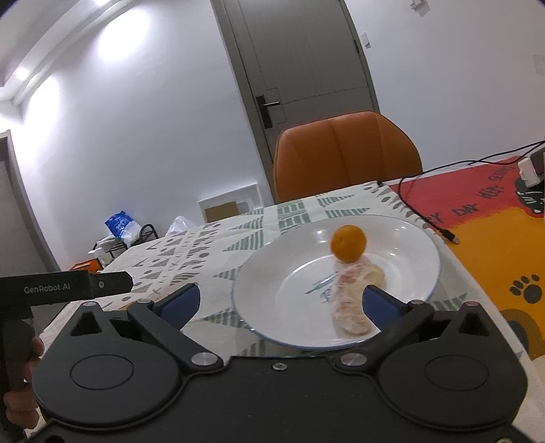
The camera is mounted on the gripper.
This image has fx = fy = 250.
Identify whichever of the spot at 254,61 and the spot at 466,153 lies farther from the camera.
Answer: The spot at 254,61.
Compared with the spot at 131,209, is the spot at 395,30 farther from the camera? Reply YES or NO.
Answer: NO.
Which sits closer to the camera, the spot at 295,134 or the spot at 186,238, in this frame?
Answer: The spot at 186,238.
Check: the spot at 66,287 nearer than 60 mm to camera? Reply YES or NO.
Answer: NO.
